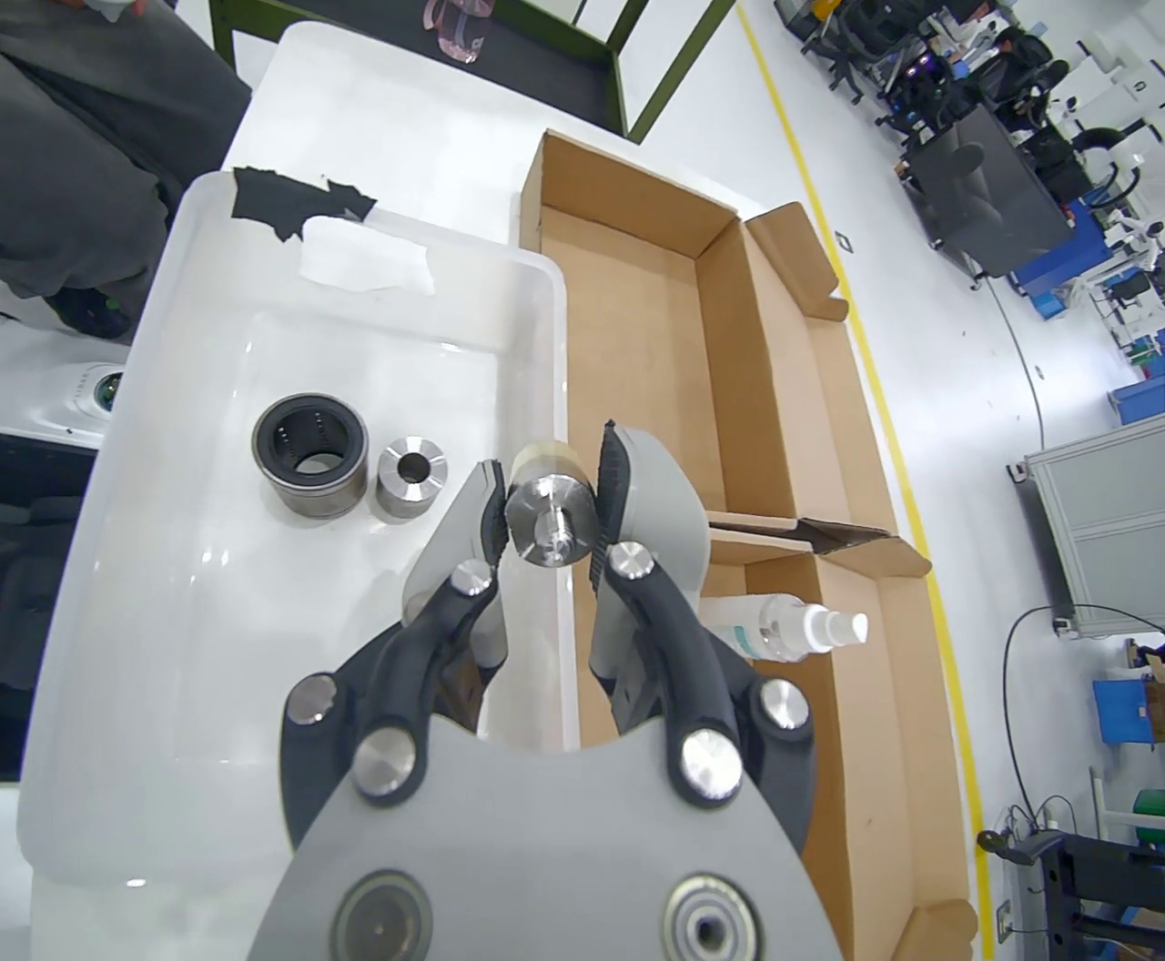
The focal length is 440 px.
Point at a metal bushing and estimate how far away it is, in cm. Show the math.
Pixel: (410, 471)
Opposite edges: (377, 477), (447, 477)
Span in pixels = 447 − 377 = 70 px
Actual span ≈ 3.7 cm
Distance from the camera = focal length × actual span / span in pixels = 440 × 3.7 / 70 = 23.3 cm
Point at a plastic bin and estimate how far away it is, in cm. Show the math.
Pixel: (200, 599)
Opposite edges: (196, 878), (403, 218)
Span in pixels = √((403 − 196)² + (878 − 218)²) = 692 px
Actual span ≈ 36.1 cm
Distance from the camera = focal length × actual span / span in pixels = 440 × 36.1 / 692 = 23.0 cm
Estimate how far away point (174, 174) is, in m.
0.450
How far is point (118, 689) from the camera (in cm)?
20.4
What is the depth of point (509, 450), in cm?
31.9
